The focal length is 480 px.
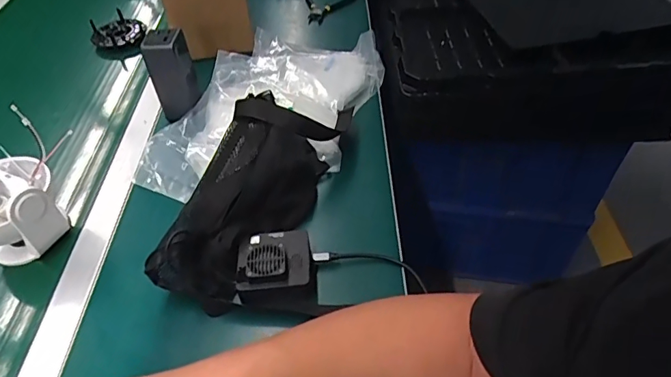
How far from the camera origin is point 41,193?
1.743ft

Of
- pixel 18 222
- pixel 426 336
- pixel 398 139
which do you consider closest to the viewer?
pixel 426 336

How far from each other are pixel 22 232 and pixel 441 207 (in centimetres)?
87.1

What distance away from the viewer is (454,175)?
3.535 ft

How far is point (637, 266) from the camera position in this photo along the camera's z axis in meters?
0.28

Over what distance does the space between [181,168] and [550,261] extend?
1028 millimetres

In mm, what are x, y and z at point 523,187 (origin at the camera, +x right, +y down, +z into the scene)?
(433, -2, 1118)

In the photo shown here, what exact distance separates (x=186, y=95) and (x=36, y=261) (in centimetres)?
28.6

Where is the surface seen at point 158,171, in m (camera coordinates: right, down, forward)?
(-0.230, -0.023, 0.630)

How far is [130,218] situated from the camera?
23.43 inches

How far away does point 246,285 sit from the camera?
19.54 inches

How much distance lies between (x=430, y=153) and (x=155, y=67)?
0.56m

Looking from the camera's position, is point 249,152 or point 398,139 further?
point 398,139

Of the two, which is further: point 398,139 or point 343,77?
point 398,139

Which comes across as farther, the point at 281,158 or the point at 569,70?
the point at 569,70

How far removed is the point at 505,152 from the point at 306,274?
67.9 cm

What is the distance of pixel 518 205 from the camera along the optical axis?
1.16m

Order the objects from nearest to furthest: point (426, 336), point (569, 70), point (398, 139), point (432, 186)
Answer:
point (426, 336), point (569, 70), point (398, 139), point (432, 186)

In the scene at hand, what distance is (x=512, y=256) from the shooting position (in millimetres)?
1281

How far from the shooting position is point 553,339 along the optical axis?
305 millimetres

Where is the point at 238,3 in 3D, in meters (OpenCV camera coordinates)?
(-0.150, -0.285, 0.745)

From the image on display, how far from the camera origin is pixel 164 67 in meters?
0.65

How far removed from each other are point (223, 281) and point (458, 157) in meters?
0.65
